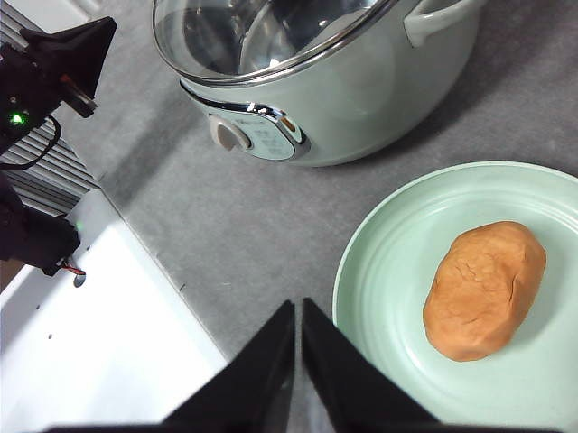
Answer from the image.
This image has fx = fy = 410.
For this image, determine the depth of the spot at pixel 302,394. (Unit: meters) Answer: approximately 0.312 meters
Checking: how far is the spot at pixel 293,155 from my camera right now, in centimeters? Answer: approximately 32.2 centimeters
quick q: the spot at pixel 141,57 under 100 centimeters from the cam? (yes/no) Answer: yes
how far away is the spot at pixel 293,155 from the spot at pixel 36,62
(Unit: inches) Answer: approximately 9.3 inches
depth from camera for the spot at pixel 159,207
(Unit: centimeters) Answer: approximately 45.9 centimeters
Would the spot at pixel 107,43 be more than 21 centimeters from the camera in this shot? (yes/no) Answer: yes
